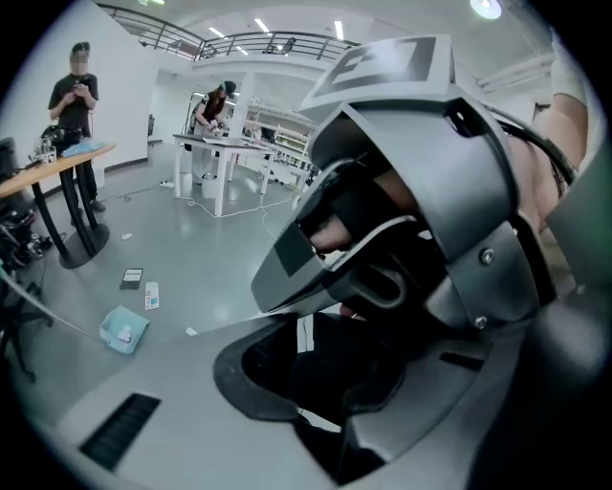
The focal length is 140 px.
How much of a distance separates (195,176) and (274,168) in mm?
2329

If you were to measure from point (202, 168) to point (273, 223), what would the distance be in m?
1.532

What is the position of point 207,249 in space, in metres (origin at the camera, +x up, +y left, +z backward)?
(-0.050, 0.854, -1.119)

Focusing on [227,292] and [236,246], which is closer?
[227,292]

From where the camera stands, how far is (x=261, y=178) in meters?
3.263

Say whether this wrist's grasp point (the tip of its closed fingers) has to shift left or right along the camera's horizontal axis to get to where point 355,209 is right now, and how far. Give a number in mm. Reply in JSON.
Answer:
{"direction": "right", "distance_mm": 21}

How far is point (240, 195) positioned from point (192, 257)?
1.448 meters

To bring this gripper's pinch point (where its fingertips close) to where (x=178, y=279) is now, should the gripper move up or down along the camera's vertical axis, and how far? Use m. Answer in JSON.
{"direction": "down", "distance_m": 0.201}

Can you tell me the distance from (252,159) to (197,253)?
3.784m

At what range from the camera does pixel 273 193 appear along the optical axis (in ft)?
8.912

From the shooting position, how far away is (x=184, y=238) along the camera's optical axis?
1.087 meters

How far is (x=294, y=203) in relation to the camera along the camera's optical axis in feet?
8.918

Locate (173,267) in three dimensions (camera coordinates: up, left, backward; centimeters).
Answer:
(-17.8, 97.8, -85.1)

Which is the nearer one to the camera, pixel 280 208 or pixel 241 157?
pixel 280 208

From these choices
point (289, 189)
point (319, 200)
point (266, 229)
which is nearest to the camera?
point (319, 200)

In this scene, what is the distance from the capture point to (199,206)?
1.530 metres

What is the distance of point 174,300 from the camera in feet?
2.282

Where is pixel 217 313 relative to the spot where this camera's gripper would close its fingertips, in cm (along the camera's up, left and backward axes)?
(-38.7, 56.0, -67.0)

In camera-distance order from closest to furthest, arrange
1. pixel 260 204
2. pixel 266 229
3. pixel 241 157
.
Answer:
pixel 266 229 → pixel 260 204 → pixel 241 157

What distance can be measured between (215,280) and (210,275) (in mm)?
65

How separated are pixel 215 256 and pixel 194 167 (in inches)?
70.21

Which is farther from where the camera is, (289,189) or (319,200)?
(289,189)

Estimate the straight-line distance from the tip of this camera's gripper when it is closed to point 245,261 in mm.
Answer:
1216

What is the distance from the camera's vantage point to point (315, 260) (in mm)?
82

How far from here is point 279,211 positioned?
223.3 cm

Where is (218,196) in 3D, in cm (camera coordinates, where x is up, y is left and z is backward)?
(49.9, 92.2, -136.7)

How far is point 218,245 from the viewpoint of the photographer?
120.6cm
